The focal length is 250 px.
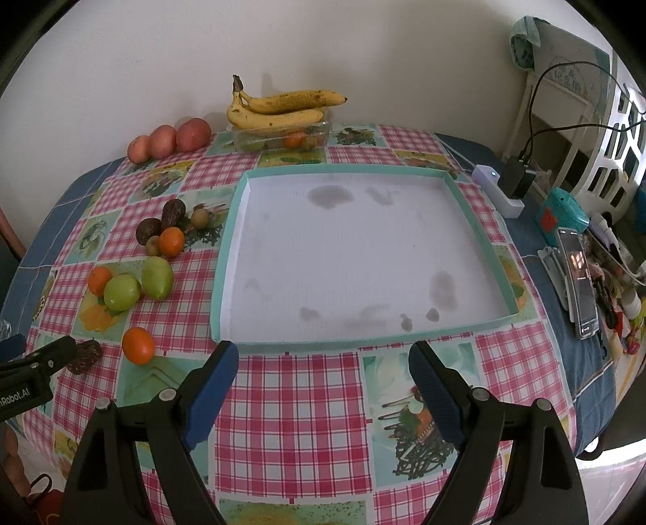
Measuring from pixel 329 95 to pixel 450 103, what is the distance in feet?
1.02

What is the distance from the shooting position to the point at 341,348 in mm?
205

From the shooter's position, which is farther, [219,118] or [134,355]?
[219,118]

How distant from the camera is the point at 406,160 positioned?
0.38 m

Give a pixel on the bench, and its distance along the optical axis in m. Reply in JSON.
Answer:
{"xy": [299, 404], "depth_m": 0.177}

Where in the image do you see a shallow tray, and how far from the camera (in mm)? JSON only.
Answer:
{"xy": [229, 250], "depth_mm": 240}

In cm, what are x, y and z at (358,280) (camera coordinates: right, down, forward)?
(3.6, 0.3, 24.0)

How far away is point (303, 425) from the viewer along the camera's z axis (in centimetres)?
16.7

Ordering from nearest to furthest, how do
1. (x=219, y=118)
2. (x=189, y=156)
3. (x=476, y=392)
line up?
1. (x=476, y=392)
2. (x=189, y=156)
3. (x=219, y=118)

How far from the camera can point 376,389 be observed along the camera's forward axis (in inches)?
7.24

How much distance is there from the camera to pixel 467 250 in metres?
0.26

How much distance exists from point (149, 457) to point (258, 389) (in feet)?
0.43

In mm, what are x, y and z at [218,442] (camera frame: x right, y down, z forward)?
(-83, 132, 154)

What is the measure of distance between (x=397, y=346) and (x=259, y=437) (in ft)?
0.46

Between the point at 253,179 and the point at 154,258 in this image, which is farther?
the point at 253,179

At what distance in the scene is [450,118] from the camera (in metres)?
0.45

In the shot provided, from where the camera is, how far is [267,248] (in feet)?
0.85

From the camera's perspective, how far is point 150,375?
181 millimetres

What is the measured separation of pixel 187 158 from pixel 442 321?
51.1 centimetres
